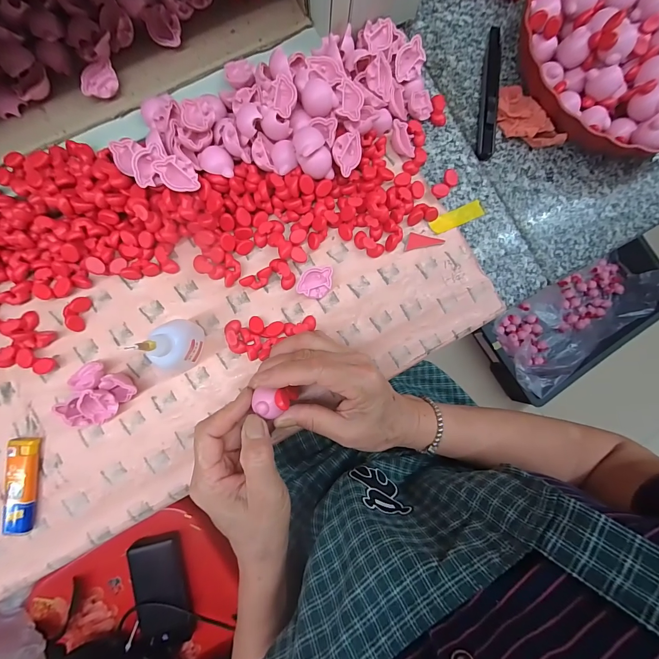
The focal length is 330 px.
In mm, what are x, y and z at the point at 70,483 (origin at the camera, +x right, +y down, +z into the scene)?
(-231, 137, 296)

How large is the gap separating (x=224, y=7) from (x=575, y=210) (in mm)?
415

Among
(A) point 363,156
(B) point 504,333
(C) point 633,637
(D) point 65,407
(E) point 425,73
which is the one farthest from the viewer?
(B) point 504,333

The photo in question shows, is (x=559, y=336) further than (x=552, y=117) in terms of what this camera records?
Yes

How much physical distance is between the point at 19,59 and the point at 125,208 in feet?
0.553

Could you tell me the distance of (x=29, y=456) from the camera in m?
0.287

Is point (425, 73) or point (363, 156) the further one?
point (425, 73)

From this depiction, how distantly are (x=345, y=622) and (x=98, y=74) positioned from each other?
47.2 centimetres

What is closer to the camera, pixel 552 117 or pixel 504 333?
pixel 552 117

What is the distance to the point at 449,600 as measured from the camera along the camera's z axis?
0.183 meters

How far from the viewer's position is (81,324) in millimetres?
304

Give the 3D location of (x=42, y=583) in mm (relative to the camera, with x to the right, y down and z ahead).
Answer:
(-458, 405, 532)

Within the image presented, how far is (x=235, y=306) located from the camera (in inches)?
12.52

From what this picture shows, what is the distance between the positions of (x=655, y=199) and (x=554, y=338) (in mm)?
849

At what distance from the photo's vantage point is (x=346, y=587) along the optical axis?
213 millimetres

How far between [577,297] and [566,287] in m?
0.059

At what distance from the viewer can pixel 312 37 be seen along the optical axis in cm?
33.7

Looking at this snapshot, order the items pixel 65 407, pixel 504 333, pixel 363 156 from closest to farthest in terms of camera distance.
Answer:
pixel 65 407, pixel 363 156, pixel 504 333

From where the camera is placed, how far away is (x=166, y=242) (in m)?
0.305

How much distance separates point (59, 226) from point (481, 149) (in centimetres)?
41.7

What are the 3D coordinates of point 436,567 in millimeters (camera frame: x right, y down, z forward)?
(62, 139, 194)

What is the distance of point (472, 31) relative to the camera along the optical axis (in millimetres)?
378

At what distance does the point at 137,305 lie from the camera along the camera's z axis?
31.3 centimetres
